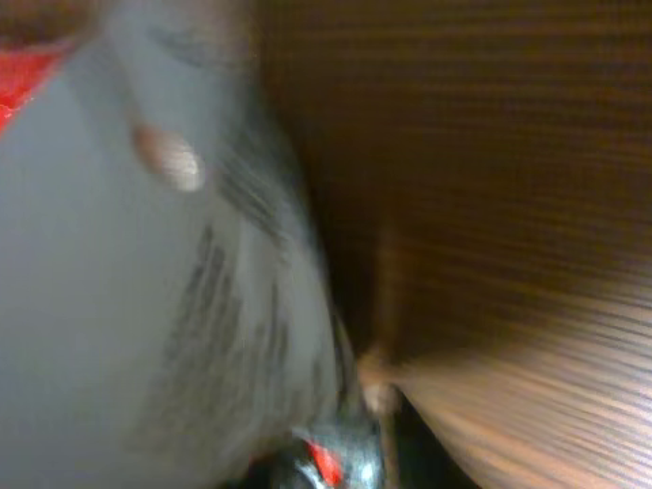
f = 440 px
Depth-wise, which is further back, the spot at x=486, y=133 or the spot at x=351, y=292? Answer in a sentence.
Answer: Of the two, the spot at x=486, y=133 and the spot at x=351, y=292, the farther is the spot at x=351, y=292.
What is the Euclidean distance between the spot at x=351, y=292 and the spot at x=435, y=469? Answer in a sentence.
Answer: The segment joining the spot at x=351, y=292 and the spot at x=435, y=469 has a length of 1.8 inches.
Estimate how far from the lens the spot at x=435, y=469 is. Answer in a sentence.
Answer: The z-distance from the camera to the spot at x=435, y=469 is 2.3 inches.
